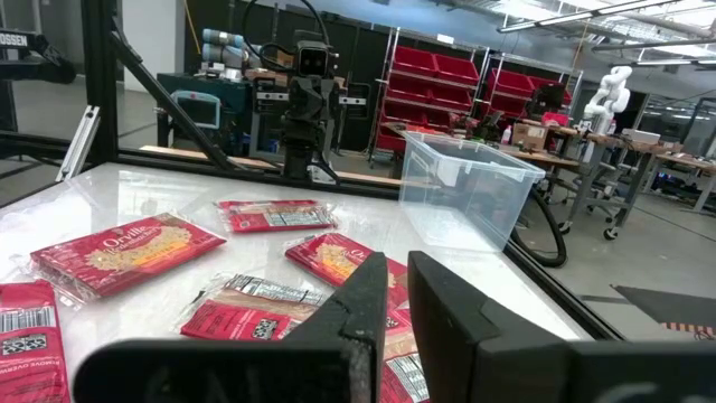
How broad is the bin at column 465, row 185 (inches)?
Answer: 8.7in.
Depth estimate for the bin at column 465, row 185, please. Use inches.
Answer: 21.5in.
